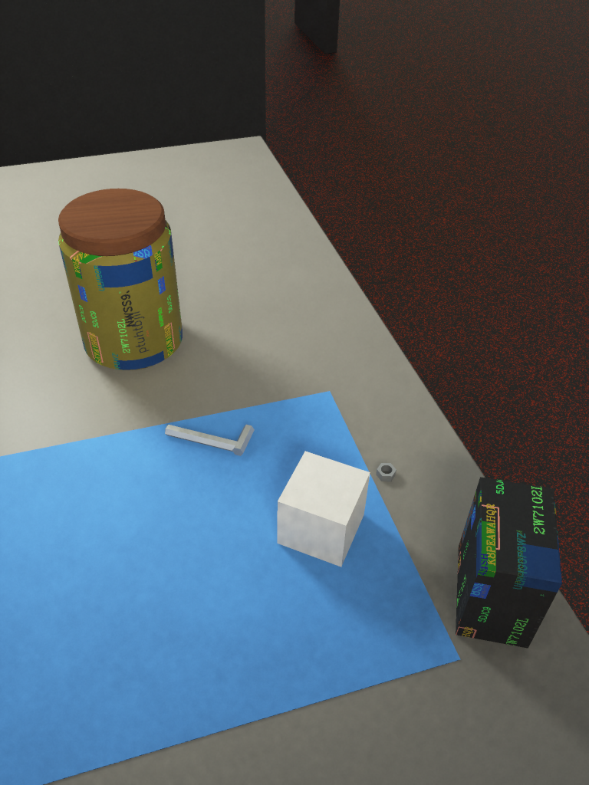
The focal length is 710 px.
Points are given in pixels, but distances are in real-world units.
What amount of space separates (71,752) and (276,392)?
31.0 centimetres

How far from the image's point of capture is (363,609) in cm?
46.1

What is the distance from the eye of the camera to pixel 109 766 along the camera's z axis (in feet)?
1.282

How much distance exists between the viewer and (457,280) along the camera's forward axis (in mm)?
1852

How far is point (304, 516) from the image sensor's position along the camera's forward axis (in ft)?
1.515

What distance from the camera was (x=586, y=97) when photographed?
9.034 feet

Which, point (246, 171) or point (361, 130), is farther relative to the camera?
point (361, 130)

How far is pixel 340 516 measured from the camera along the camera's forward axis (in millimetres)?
455

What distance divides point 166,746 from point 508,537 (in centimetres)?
22.6

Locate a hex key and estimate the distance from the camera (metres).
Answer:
[213,439], 0.554 metres

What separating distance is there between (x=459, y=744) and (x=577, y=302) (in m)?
1.582

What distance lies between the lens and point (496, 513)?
0.424 metres

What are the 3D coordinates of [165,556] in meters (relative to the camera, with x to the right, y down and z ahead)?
(-0.088, 0.112, 0.487)

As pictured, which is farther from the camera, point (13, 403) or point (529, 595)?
point (13, 403)

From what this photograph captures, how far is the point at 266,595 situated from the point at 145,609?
78 millimetres

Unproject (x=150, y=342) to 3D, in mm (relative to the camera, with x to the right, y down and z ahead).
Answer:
(-121, -42, 602)

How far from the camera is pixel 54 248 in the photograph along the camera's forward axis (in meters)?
0.758

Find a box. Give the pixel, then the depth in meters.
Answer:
[508,563], 0.399 meters

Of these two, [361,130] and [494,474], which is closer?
[494,474]
